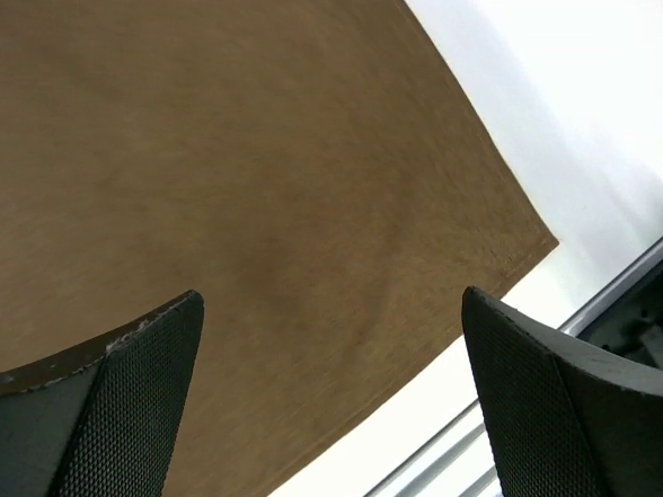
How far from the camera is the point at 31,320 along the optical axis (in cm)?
27.7

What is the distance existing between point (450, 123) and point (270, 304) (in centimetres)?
18.2

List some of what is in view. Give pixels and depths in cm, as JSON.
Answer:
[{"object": "napkin", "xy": [227, 162], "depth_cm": 29.7}]

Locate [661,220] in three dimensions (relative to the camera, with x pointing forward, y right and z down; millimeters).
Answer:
(335, 254, -22)

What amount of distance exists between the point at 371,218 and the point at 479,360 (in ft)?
0.599

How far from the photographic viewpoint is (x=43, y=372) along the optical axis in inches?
3.33

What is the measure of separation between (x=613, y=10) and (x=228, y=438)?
42.6 cm

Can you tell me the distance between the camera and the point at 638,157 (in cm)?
33.5

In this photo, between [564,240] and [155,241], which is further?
[564,240]

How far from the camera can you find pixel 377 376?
0.304m

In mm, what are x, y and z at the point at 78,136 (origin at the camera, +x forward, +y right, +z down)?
(286, -165, -73)

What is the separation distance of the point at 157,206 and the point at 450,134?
0.688 ft

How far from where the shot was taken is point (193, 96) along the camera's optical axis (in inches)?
11.68

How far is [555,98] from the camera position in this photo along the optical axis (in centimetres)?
32.9

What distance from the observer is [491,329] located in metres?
0.124

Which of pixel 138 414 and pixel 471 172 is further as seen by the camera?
pixel 471 172

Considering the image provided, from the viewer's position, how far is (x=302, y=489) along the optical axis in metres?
0.294
